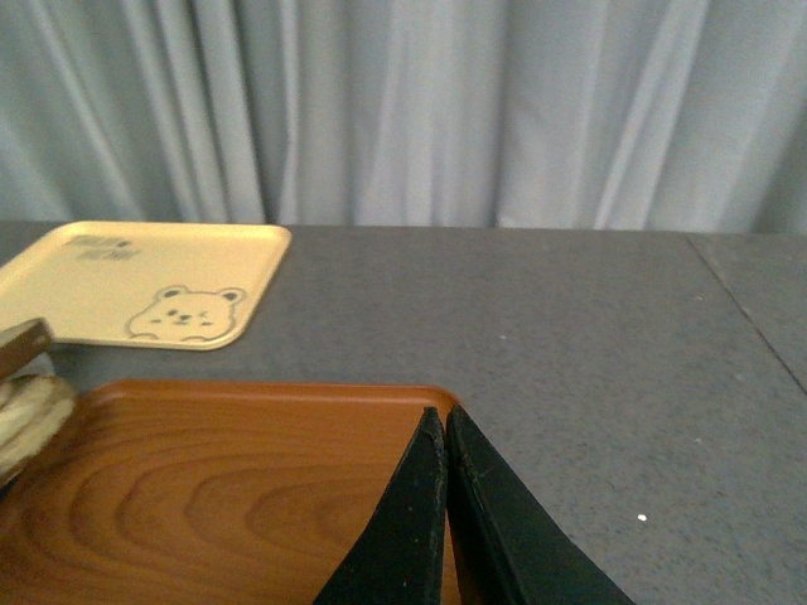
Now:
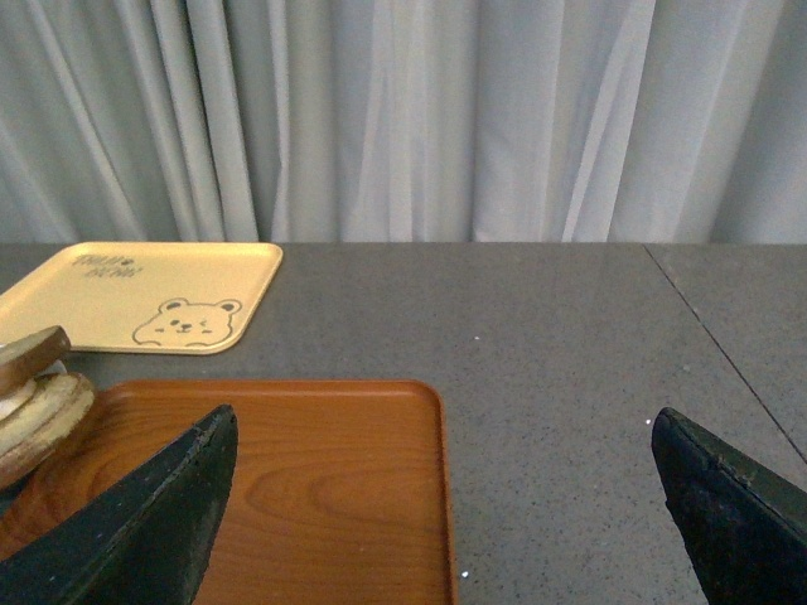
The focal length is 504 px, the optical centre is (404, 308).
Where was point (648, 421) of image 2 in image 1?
[698, 440]
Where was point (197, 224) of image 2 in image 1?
[199, 203]
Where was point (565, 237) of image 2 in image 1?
[598, 224]
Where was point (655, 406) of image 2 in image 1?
[705, 422]
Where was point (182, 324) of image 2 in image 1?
[180, 315]
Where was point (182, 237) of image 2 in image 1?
[182, 216]
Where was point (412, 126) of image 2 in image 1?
[435, 99]
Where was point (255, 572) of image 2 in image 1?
out of view
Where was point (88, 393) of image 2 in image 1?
[66, 402]
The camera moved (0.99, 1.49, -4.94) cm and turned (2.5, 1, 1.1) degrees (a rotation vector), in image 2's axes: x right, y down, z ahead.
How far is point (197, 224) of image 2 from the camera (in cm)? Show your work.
In image 1: (199, 203)
Lens distortion: small
Without the rotation = (199, 203) rotated by (-2.5, -1, -1.1) degrees = (189, 229)
Disparity in x = 189 - 197 = -8 px, too small to triangulate
Depth ≈ 69.9 cm
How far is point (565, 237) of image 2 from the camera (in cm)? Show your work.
In image 1: (598, 224)
Lens distortion: small
Without the rotation = (598, 224) rotated by (-2.5, -1, -1.1) degrees = (585, 243)
Disparity in x = 585 - 565 = 20 px
Pixels from centre = 585 - 404 = 181 px
Depth = (focal length · move right - pixels from centre · move ahead) / disparity = (504 · 0.99 - 181 · (-4.94)) / 20 = (498.96 - (-894.14)) / 20 = 1393.1 / 20 = 69.7 cm
